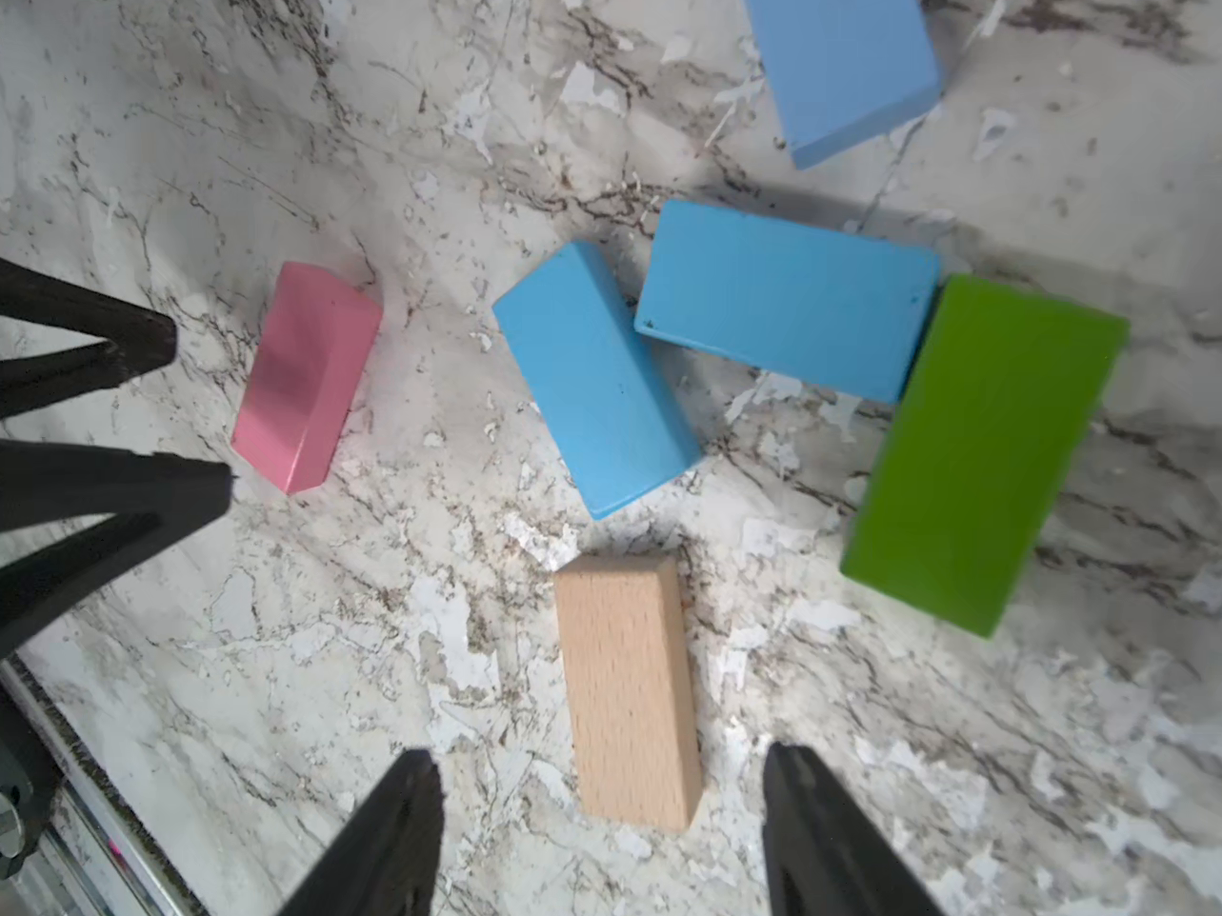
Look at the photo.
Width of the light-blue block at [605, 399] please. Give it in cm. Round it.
3 cm.

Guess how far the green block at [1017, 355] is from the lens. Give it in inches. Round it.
5 in.

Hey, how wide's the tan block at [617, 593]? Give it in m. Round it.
0.03 m.

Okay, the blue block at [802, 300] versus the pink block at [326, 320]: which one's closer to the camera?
The blue block.

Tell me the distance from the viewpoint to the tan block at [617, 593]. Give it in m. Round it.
0.16 m.

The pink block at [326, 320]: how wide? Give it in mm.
33 mm.

